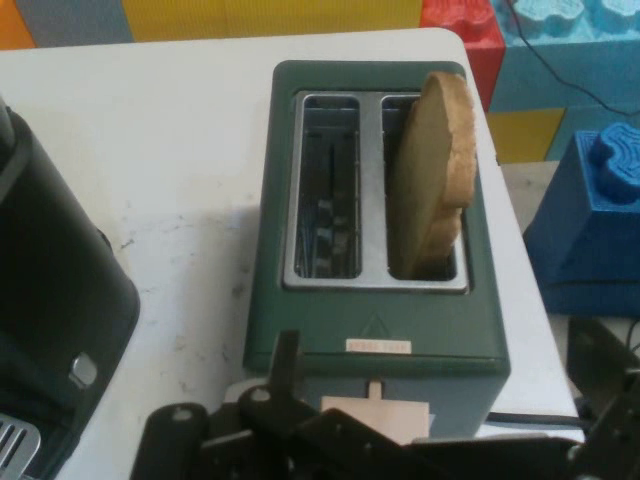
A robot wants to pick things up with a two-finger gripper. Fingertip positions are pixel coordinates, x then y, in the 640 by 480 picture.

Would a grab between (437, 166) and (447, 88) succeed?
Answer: No

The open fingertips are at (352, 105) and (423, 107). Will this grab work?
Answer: No

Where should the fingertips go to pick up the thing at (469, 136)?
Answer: [[407, 149], [484, 151]]

